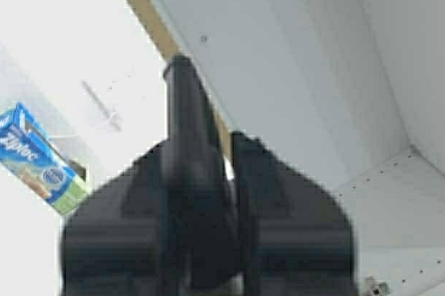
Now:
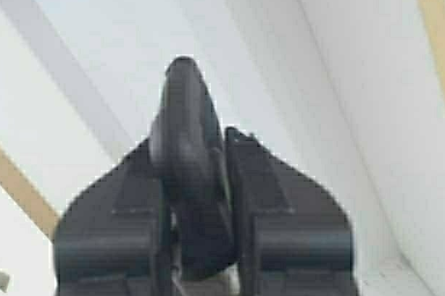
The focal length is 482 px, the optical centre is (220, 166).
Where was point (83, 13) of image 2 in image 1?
out of view
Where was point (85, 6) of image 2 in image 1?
out of view
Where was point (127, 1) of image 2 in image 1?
out of view
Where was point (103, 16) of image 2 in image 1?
out of view
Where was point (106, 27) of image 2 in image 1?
out of view
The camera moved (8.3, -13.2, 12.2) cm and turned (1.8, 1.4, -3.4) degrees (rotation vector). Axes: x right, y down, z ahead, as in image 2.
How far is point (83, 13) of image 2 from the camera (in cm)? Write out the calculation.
In image 1: out of view, so can't triangulate
Depth by eye ≈ 56.8 cm
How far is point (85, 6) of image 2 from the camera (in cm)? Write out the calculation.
In image 1: out of view, so can't triangulate
Depth by eye ≈ 56.5 cm
